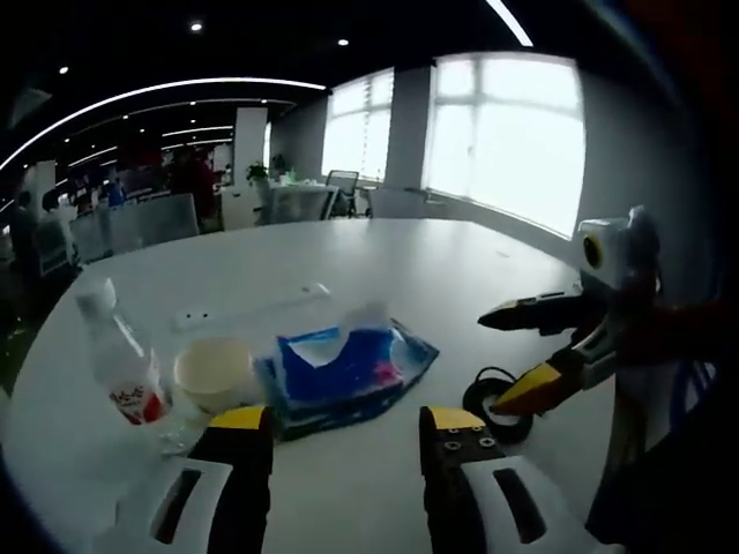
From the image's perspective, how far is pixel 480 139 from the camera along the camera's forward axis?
182.6 cm

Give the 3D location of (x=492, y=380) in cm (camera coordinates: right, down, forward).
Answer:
(17.3, 11.7, 27.0)

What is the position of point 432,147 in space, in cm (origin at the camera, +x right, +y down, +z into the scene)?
(82.9, -163.5, 235.2)

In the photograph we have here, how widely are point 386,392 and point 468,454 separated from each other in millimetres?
200

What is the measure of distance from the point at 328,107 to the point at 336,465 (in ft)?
16.357

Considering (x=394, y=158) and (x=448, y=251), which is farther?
(x=394, y=158)

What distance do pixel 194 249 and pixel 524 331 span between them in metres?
0.869

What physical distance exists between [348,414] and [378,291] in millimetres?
263

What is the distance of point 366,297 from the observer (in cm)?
43.7

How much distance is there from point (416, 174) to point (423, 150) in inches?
12.49

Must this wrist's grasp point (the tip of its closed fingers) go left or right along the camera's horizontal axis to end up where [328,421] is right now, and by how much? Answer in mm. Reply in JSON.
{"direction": "left", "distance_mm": 29}

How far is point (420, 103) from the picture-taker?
218.8cm

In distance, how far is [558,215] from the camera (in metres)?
1.426

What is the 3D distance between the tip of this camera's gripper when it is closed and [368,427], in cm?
13.2

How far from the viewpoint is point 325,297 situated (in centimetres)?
43.1

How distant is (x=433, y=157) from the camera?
238.5cm

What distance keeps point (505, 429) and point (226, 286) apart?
521 mm

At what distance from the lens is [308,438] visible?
0.676 ft

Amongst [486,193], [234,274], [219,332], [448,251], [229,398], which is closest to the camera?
[229,398]

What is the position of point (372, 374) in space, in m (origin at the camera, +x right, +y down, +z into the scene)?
(0.014, 0.090, 0.252)

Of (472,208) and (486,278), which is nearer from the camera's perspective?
(486,278)

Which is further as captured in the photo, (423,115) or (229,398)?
(423,115)

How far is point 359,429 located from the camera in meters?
0.219

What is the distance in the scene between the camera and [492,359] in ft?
1.008

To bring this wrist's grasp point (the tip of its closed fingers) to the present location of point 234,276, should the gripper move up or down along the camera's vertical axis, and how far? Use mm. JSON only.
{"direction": "up", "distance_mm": 82}

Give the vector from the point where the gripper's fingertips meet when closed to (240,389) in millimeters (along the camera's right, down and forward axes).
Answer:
(-101, 36, 59)

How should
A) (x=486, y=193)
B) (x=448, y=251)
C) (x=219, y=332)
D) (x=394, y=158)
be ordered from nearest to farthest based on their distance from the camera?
(x=219, y=332) < (x=448, y=251) < (x=486, y=193) < (x=394, y=158)
